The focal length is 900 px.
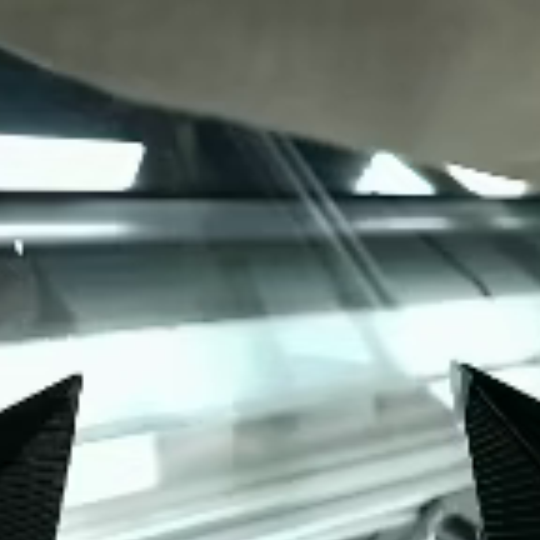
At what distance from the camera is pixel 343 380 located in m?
0.31

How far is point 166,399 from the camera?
0.26 m

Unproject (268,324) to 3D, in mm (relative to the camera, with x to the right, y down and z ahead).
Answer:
(-1, 16, 265)

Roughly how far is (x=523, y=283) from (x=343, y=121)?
13.4 cm

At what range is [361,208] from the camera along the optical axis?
25.1 cm

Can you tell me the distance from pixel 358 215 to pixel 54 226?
0.09 meters

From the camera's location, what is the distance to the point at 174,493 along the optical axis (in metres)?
0.29

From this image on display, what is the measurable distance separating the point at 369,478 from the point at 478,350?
0.07 metres

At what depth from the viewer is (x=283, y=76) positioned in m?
0.20

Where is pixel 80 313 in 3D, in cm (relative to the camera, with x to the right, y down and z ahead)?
(-4.7, 1.1, 22.4)

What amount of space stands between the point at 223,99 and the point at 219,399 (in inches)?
4.32

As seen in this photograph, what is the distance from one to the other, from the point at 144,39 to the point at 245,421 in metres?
0.15

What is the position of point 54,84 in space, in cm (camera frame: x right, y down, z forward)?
(-4.2, -3.6, 17.5)

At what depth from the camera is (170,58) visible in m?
0.18

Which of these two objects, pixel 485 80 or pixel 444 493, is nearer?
pixel 485 80

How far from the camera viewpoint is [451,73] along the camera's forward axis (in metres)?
0.23

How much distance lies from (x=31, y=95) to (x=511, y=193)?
0.535 feet

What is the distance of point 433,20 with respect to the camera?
0.685 ft

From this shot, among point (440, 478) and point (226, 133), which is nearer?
point (226, 133)

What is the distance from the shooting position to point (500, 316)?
1.092 ft

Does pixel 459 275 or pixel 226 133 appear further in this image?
pixel 459 275
